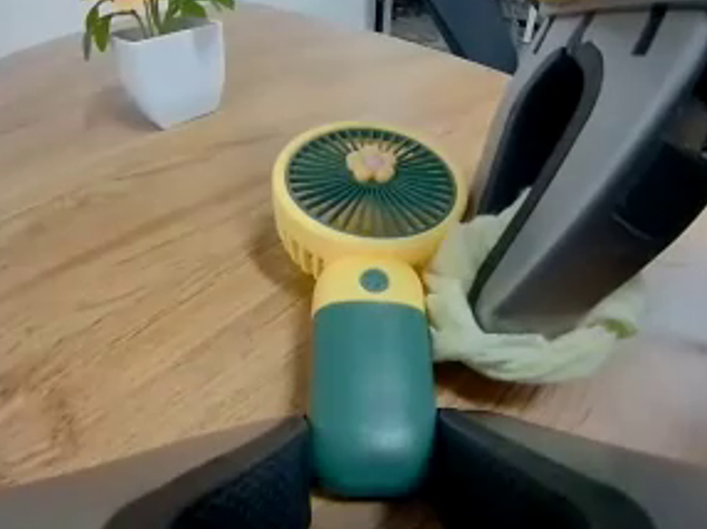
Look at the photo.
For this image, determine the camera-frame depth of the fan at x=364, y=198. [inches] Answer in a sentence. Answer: Along the camera's viewing axis, the fan at x=364, y=198 is 5 in out.
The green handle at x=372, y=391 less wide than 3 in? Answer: yes
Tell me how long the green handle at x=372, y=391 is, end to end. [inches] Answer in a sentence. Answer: The length of the green handle at x=372, y=391 is about 2 in.
